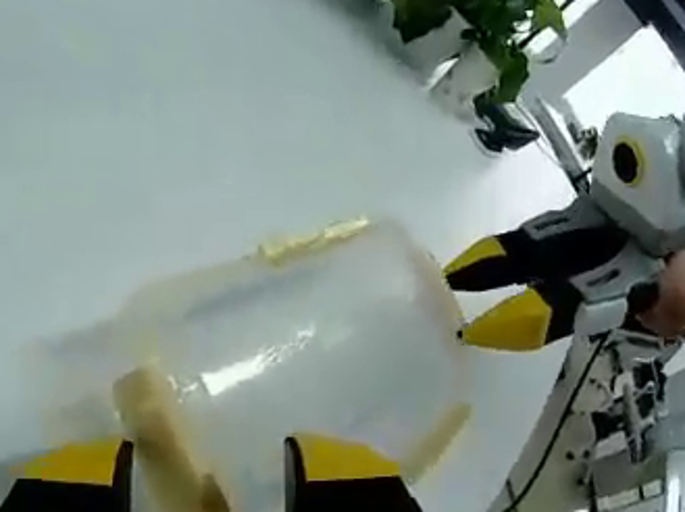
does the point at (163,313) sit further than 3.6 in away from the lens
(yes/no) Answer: yes
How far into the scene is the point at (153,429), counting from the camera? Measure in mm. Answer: 103 mm
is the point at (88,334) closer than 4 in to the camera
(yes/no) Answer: no
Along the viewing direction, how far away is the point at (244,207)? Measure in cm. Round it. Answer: 27 cm
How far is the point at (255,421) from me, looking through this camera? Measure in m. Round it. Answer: 0.21 m
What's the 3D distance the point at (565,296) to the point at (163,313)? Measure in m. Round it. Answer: 0.21 m
